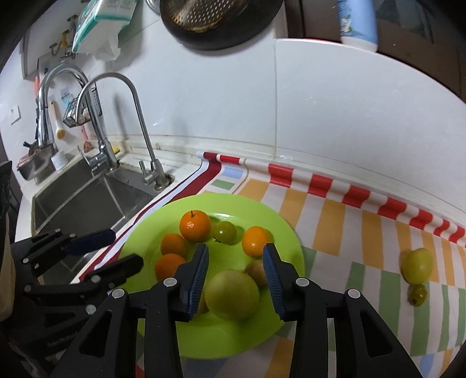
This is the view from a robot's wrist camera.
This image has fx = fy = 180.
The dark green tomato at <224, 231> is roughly 3 cm across.
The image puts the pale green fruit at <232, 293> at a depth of 13 cm.
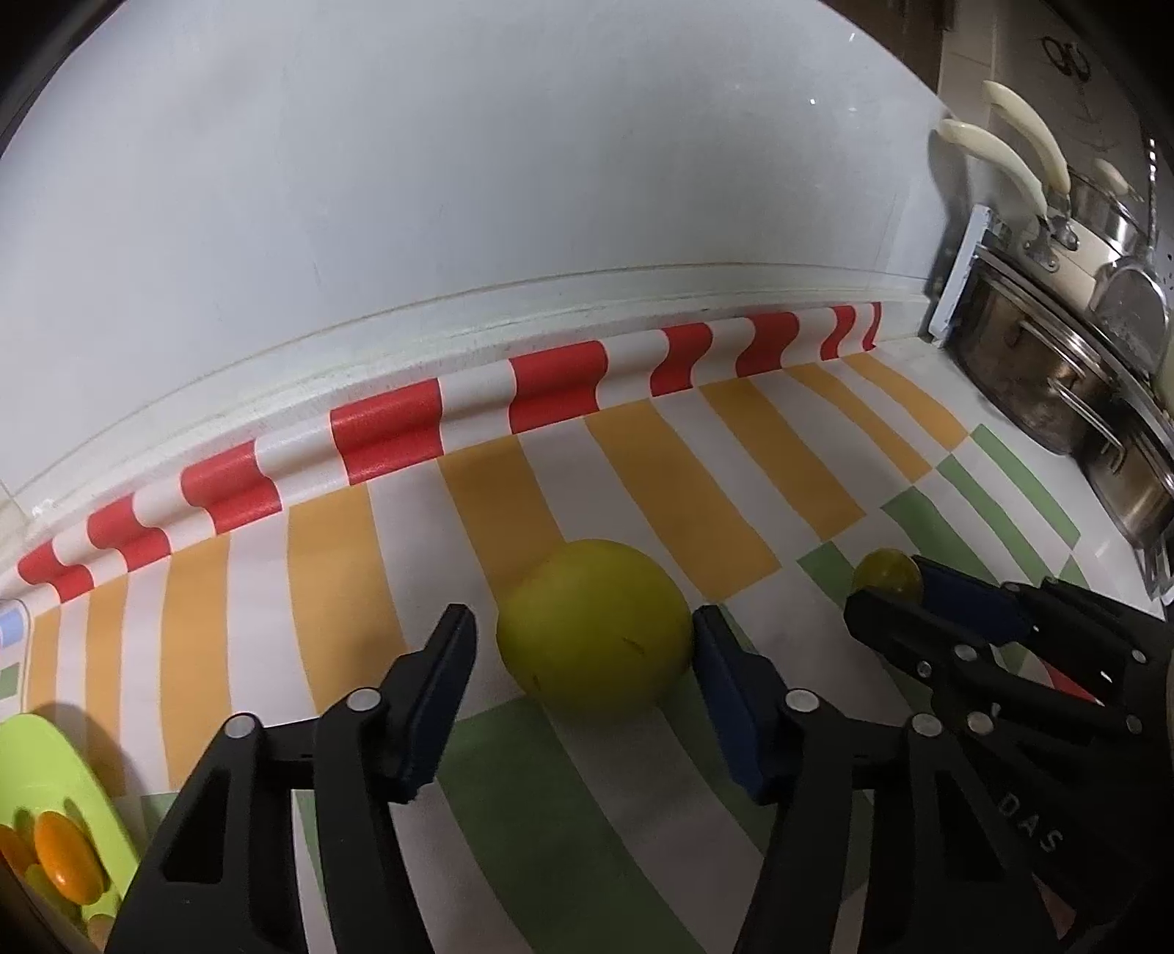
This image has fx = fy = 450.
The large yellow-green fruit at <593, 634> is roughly 4 cm across.
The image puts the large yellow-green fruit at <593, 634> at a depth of 10 cm.
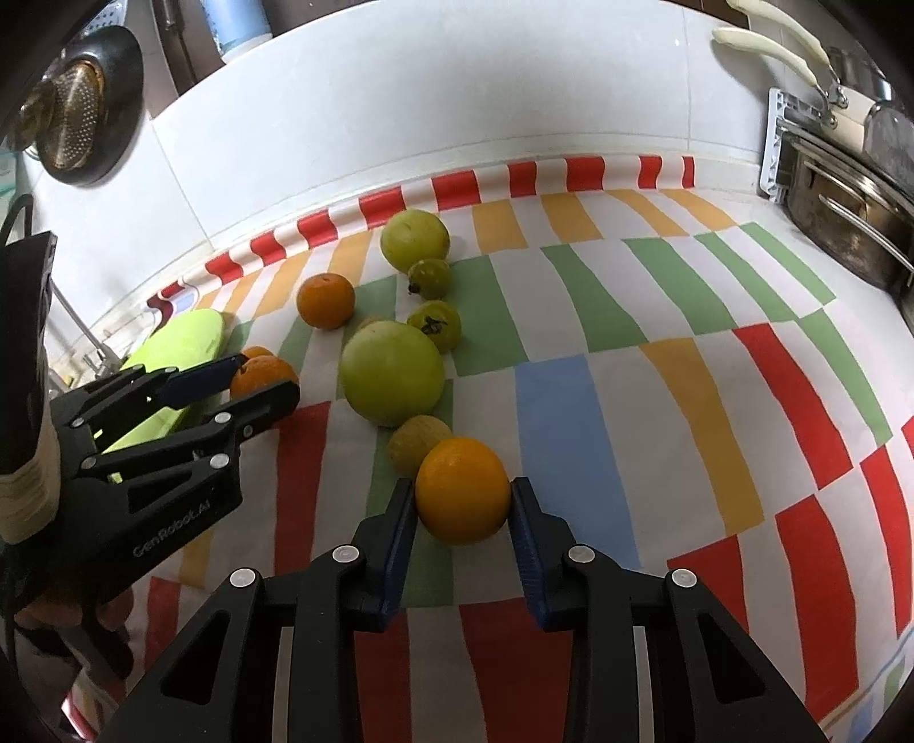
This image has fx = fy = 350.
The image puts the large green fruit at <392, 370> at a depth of 15 cm.
